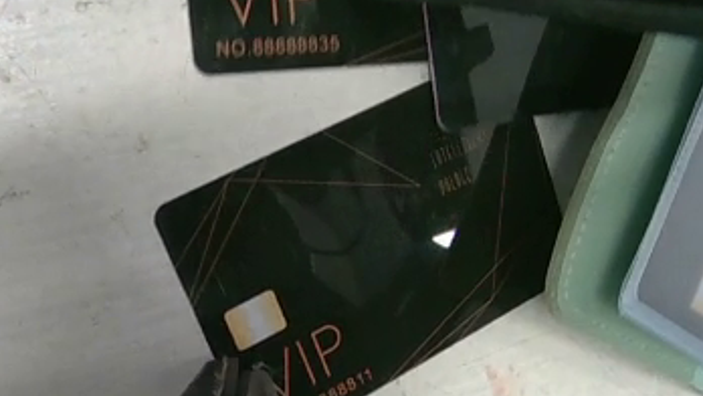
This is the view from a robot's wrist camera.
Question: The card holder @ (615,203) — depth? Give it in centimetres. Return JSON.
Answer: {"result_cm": 15.9}

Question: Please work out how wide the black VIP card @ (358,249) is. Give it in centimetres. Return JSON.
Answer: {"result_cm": 5.3}

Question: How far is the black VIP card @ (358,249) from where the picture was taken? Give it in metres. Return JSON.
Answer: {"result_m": 0.159}

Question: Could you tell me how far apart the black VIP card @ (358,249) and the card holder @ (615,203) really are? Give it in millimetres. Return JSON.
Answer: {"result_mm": 52}

